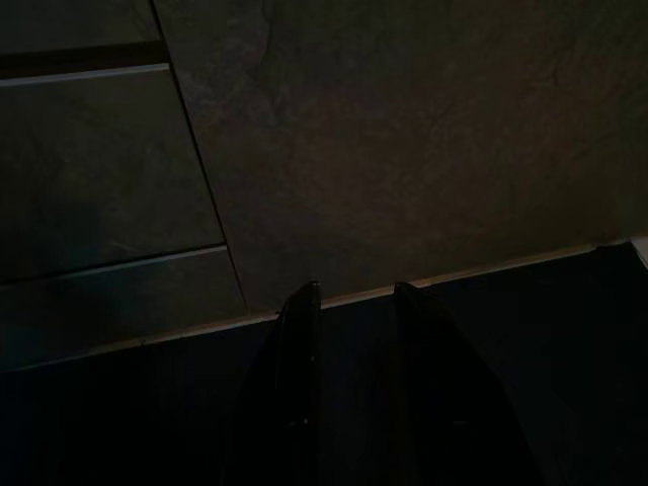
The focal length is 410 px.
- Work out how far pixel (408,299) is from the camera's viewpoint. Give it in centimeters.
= 10.8
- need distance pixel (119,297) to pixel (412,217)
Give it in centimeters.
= 40.9
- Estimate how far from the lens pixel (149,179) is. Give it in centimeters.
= 37.1
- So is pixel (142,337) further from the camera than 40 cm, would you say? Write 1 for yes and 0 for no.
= 1
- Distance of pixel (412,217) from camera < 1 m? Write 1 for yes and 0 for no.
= 1
